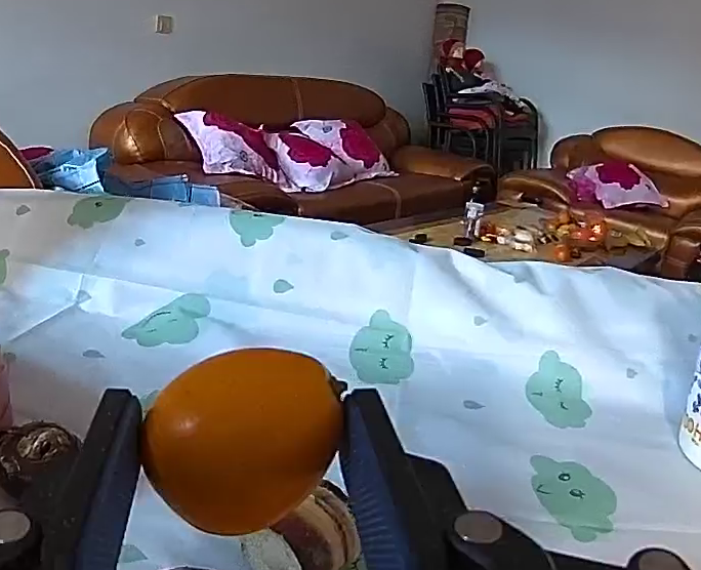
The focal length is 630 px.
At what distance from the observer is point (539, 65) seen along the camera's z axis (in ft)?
13.76

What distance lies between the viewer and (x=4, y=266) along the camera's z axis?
1.475 ft

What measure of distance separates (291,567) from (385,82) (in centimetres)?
428.1

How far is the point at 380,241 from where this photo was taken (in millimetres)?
468

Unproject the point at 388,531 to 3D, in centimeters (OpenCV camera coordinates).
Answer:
(0.7, 3.6, 8.8)

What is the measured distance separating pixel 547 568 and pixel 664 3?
4.50 metres

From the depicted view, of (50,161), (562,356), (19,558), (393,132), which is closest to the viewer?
(19,558)

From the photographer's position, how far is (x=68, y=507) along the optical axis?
0.08 metres

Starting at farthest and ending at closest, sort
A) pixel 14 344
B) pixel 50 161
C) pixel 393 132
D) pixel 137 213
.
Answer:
pixel 393 132
pixel 50 161
pixel 137 213
pixel 14 344

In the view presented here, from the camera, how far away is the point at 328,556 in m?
0.21

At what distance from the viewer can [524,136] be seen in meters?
4.16

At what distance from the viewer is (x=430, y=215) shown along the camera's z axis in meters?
3.15

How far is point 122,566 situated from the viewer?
8.40 inches

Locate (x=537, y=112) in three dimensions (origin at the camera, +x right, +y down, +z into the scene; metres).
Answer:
(1.370, -1.195, 4.253)

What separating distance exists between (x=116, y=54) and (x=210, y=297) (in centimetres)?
263.6

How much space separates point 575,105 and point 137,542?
443.4 centimetres

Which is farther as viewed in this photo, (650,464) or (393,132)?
(393,132)

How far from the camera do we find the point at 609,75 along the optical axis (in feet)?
12.81

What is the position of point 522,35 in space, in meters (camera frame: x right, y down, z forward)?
(1.307, -1.768, 4.221)

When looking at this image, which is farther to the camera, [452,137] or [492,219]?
[452,137]

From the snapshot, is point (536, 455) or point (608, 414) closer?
point (536, 455)

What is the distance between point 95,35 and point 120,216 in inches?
98.40

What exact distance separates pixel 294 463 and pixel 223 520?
18mm
